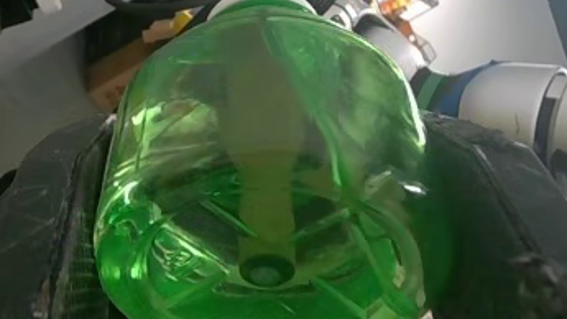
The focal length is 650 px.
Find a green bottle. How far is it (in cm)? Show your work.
Location: (267, 212)
Endpoints: (106, 173), (423, 173)
Span in pixels = 423 - 106 = 317 px
Actual span ~ 3.7 cm
Depth = focal length * actual span / span in pixels = 650 * 3.7 / 317 = 7.6 cm
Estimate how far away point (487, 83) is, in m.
0.358
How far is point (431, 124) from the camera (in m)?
0.083
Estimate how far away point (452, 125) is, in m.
0.082
